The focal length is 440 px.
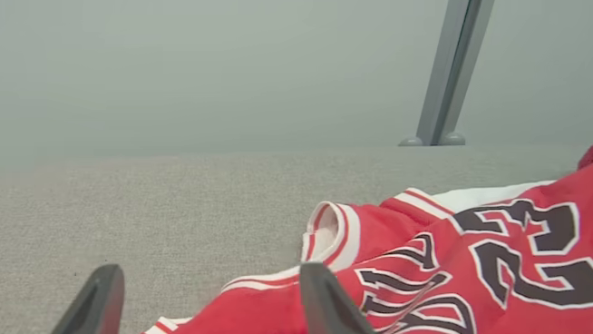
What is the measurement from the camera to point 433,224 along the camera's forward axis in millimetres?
283

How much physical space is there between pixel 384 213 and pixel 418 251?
0.046m

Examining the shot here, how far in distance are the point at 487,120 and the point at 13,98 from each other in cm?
73.8

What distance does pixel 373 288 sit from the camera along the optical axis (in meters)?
0.223

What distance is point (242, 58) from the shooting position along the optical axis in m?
0.665

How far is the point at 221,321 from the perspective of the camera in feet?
0.586

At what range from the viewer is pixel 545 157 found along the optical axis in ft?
1.473

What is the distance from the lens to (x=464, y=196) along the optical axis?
1.088 ft

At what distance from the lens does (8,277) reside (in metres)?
0.249

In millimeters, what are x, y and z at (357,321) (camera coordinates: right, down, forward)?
(12, 29, 84)

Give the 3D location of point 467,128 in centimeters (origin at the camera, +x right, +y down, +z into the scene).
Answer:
(27.1, -5.7, 78.9)

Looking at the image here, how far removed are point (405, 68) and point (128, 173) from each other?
470mm

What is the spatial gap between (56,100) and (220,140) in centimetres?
25.4

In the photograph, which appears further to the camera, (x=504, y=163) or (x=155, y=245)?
(x=504, y=163)

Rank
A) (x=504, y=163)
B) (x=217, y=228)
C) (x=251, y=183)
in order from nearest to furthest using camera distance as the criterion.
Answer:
(x=217, y=228), (x=251, y=183), (x=504, y=163)

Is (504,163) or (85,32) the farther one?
(85,32)

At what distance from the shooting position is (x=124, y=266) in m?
0.263

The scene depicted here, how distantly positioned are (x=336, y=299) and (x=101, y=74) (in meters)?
0.639

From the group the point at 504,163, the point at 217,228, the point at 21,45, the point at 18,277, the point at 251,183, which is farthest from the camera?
the point at 21,45

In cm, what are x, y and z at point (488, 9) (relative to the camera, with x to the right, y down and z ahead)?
(26.2, -21.4, 70.9)

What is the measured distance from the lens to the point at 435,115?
76.4cm

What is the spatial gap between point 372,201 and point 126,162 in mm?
229

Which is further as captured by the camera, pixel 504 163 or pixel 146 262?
pixel 504 163
